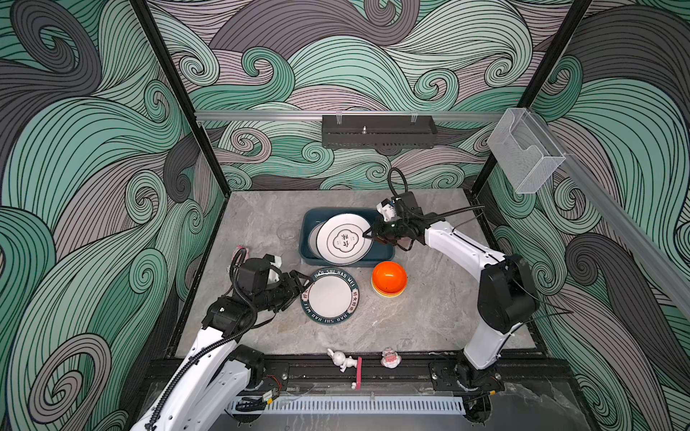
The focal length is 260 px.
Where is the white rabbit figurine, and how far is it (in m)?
(339, 358), 0.752 m
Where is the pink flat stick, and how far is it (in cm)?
(359, 360), 74.3 cm
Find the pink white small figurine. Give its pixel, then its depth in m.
(390, 358), 0.747 m
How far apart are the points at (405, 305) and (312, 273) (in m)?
0.343
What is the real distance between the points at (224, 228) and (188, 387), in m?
0.748
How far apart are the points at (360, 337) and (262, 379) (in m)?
0.304
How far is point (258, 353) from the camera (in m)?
0.671
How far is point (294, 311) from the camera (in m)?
0.878
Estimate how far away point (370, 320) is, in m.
0.859
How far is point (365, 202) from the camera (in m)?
1.211
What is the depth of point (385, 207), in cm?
85.6
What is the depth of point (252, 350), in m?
0.679
